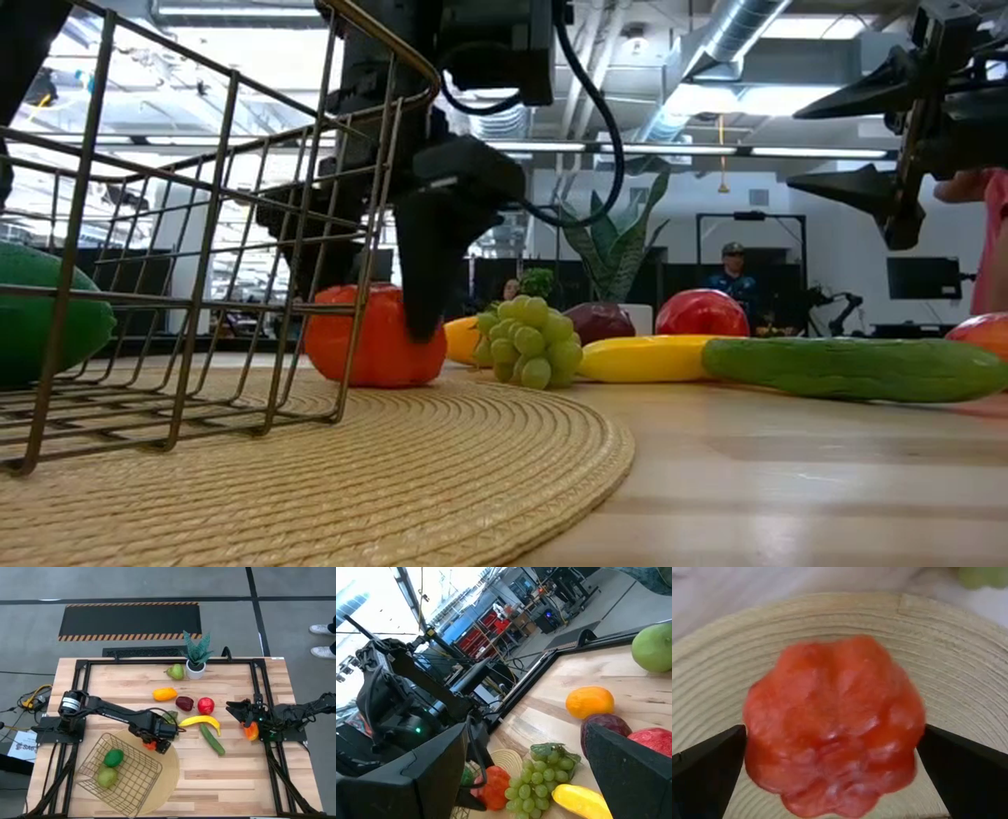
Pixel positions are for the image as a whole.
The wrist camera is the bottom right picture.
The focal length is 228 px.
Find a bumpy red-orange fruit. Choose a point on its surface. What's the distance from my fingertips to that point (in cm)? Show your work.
Where the fingertips would meet: at (831, 735), depth ≈ 11.0 cm
Bumpy red-orange fruit: at (834, 724), depth ≈ 7.8 cm
Ahead = object depth − fingertip depth = 7.8 − 11.0 = -3.2 cm
Right of the fingertips ≈ -0.2 cm
Down from the fingertips ≈ -0.9 cm
Total distance = √(ahead² + right² + down²) = √((-3.2)² + (-0.2)² + (-0.9)²) = 3.3 cm
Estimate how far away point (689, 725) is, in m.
0.136
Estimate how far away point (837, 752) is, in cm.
8.1
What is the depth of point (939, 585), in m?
0.110
